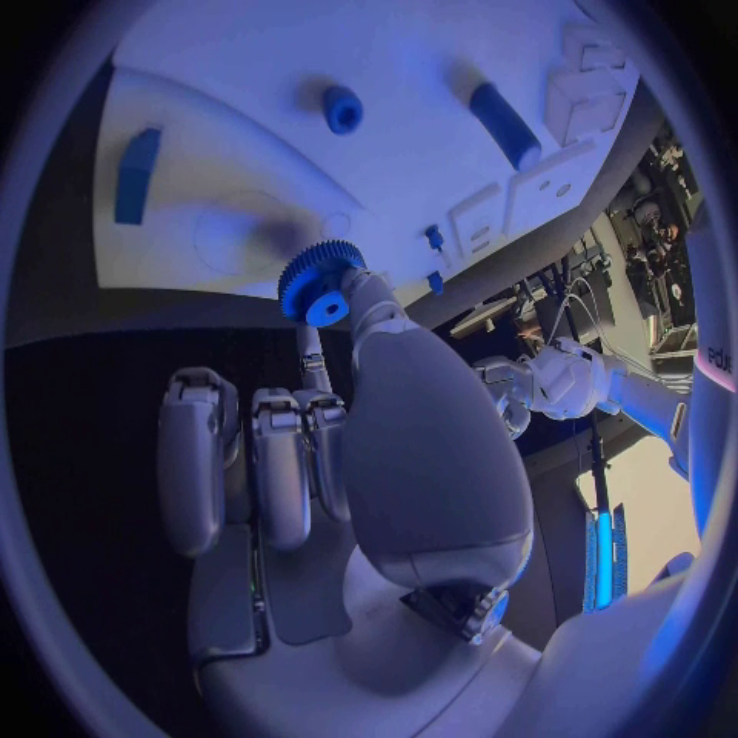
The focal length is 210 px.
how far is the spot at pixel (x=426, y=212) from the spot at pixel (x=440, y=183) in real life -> 3.0 cm
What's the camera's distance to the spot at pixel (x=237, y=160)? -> 6.6 cm
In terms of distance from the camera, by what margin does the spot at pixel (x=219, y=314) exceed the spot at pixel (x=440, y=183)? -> 3.4 cm
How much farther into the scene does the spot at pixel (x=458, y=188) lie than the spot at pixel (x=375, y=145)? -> 5.1 cm
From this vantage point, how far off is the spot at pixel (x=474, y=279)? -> 36.8 cm
